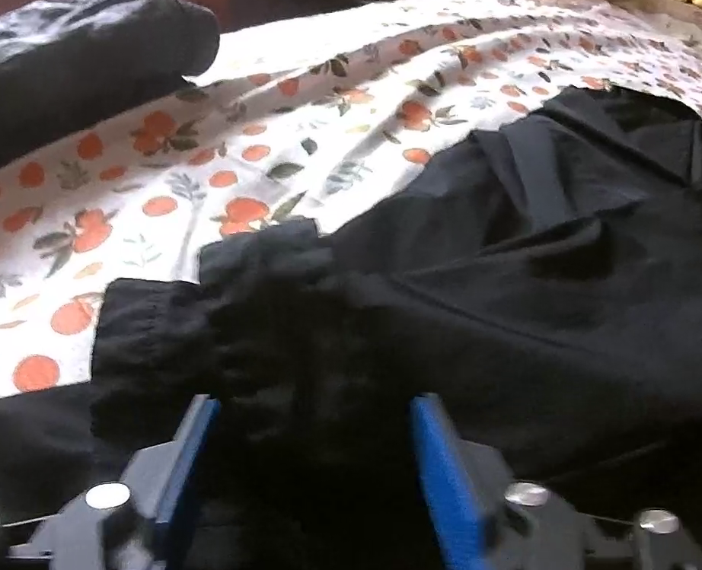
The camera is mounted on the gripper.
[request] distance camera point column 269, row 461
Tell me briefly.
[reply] Around 4.4 in.
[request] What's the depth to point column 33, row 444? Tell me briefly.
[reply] Its depth is about 4.7 in.
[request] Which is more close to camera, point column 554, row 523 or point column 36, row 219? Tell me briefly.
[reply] Point column 554, row 523 is in front.
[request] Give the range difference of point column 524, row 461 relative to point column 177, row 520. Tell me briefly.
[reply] 1.7 in more distance.
